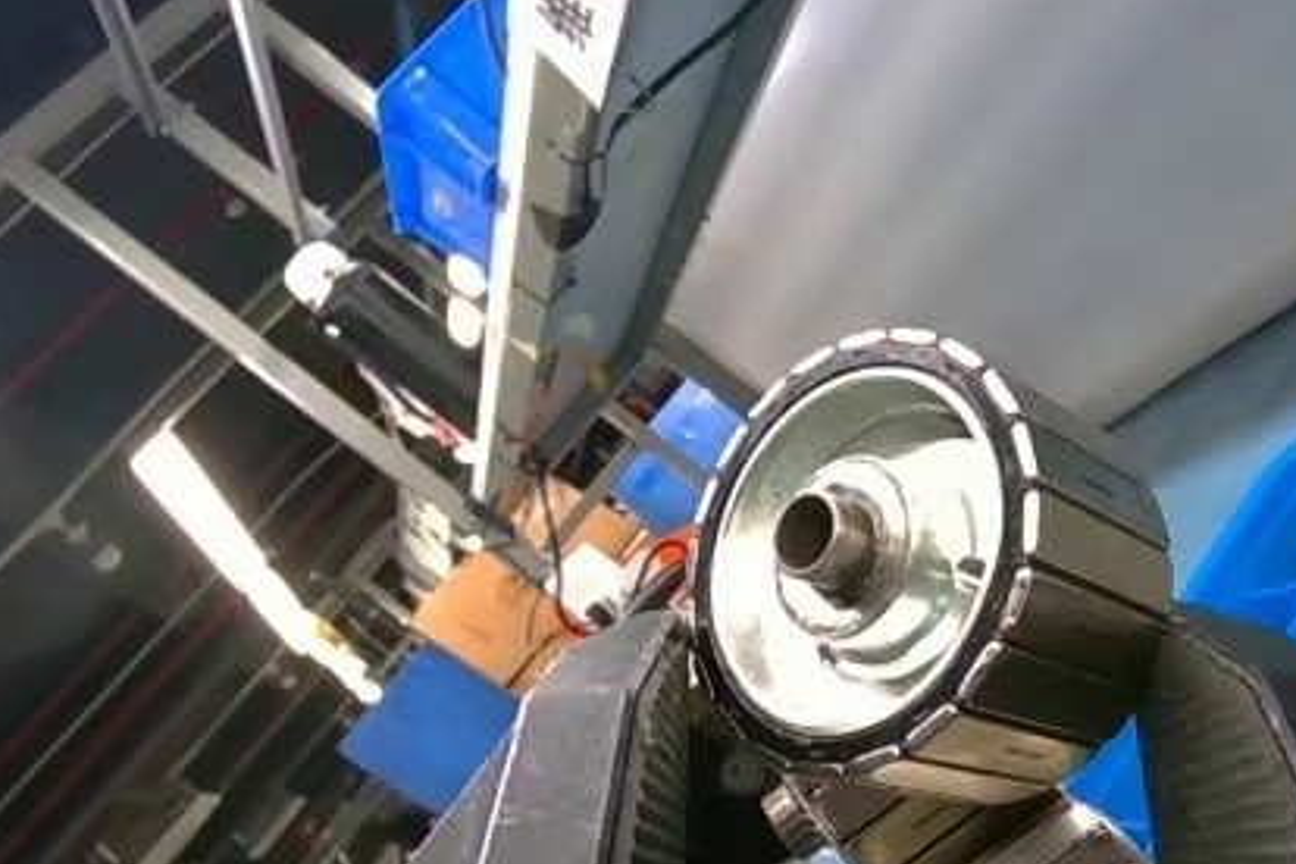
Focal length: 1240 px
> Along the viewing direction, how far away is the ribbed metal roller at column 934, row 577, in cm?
9.8 centimeters
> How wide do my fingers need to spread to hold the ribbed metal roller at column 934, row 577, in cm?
4.3 centimeters
